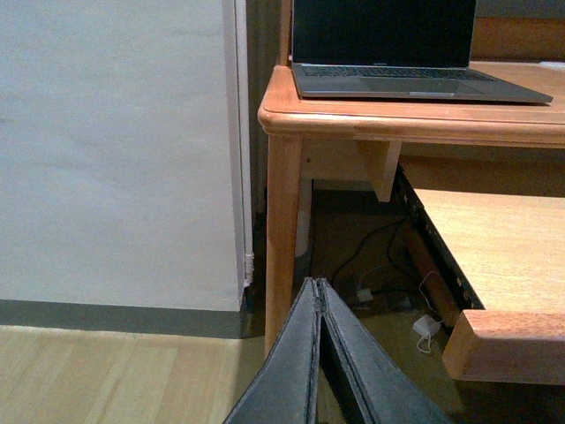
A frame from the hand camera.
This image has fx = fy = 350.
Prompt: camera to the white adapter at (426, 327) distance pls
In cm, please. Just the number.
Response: 105.6

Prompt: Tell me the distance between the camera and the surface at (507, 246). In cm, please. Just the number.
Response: 30.4

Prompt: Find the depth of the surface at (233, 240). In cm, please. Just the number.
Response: 82.1

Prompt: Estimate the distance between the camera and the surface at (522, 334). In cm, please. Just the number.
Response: 20.0

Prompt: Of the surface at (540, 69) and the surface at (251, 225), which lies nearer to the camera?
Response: surface at (540, 69)

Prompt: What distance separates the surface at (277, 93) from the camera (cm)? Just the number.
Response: 42.3

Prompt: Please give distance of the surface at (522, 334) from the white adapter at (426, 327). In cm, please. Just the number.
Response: 94.6

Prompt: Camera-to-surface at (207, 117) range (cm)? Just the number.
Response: 67.1

